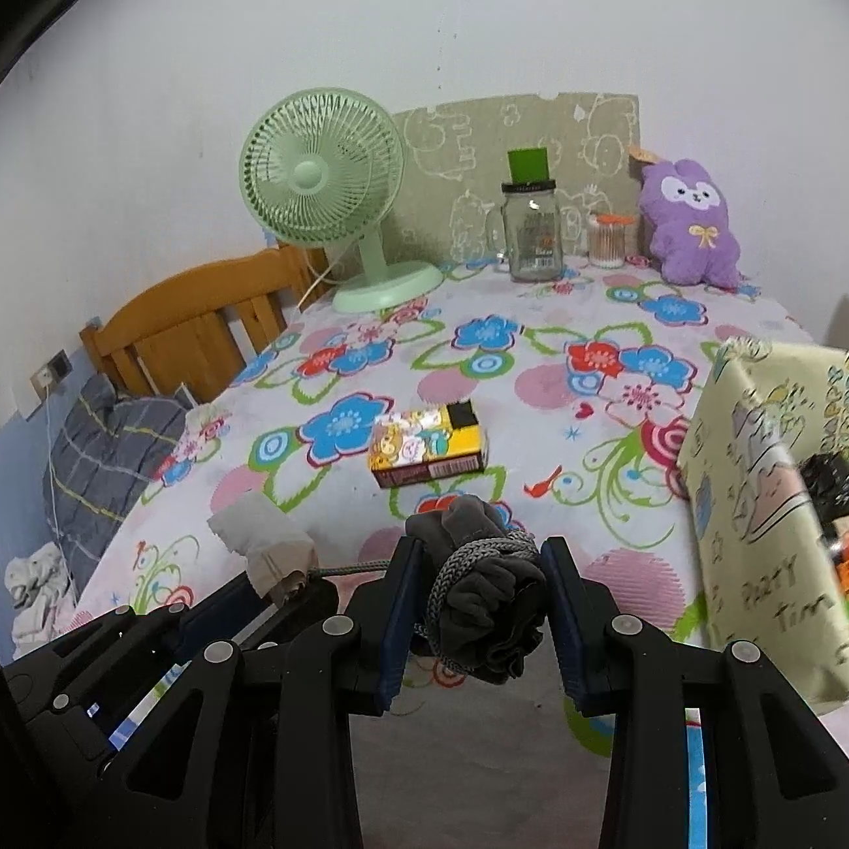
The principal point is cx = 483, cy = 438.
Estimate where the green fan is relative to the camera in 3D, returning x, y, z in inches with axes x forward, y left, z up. (13.6, 7.0, 12.6)
